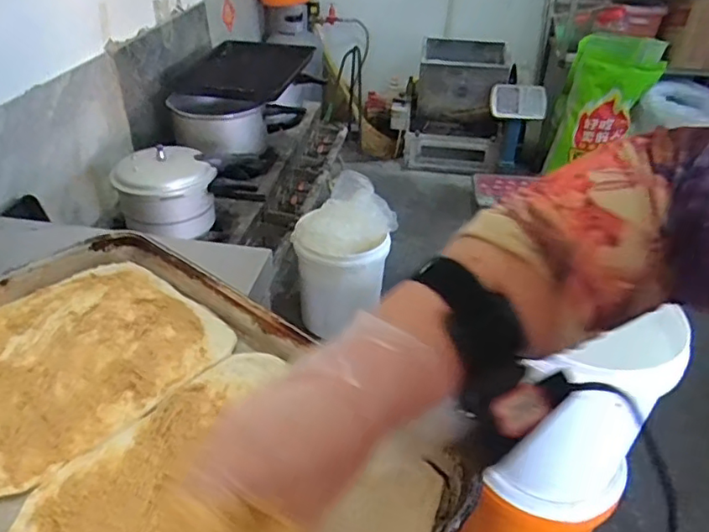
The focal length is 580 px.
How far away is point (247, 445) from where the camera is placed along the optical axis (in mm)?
271

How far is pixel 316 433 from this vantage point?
0.276 metres

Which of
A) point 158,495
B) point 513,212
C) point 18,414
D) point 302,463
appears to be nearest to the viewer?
point 302,463

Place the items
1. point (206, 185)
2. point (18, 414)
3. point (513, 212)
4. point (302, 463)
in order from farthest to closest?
1. point (206, 185)
2. point (18, 414)
3. point (513, 212)
4. point (302, 463)

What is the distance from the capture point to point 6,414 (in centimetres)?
38.7

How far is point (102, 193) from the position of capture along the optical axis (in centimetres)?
176.9

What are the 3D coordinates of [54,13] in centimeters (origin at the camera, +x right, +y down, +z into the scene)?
(-86.4, -72.7, 163.6)

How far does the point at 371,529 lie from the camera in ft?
1.066

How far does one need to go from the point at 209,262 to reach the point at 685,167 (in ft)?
2.561

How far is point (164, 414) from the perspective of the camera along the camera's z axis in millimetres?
385

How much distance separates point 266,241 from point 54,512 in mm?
1628

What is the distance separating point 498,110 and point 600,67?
474mm

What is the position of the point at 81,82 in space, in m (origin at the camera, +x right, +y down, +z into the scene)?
(-0.802, -0.539, 1.674)

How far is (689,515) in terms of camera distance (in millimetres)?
1471

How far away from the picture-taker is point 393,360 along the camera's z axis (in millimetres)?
278

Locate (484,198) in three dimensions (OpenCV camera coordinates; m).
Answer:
(0.599, -0.312, 2.664)

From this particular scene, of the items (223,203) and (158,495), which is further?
(223,203)

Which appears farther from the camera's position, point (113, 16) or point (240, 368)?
point (113, 16)

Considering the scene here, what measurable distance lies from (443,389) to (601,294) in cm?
9.3

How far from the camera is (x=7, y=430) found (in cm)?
37.6

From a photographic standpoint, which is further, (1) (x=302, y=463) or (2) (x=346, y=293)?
(2) (x=346, y=293)

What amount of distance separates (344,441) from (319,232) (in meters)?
1.411

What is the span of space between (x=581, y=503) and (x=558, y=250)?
3.175ft
